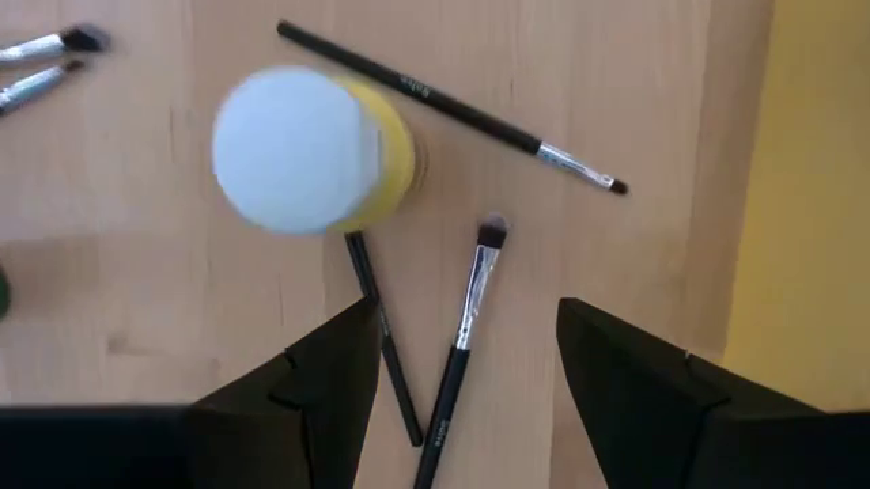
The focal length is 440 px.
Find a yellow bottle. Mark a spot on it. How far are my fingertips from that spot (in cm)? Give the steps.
Where the fingertips would meet: at (475, 316), depth ≈ 10.9 cm
Yellow bottle: at (311, 154), depth ≈ 7.0 cm
Forward = object depth - fingertip depth = 7.0 - 10.9 = -3.9 cm
Right of the fingertips ≈ -3.0 cm
Down from the fingertips ≈ -3.2 cm
Total distance = √(forward² + right² + down²) = √((-3.9)² + (-3.0)² + (-3.2)²) = 5.9 cm
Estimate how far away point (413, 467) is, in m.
0.186
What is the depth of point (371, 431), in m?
0.185
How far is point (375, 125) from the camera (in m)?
0.076
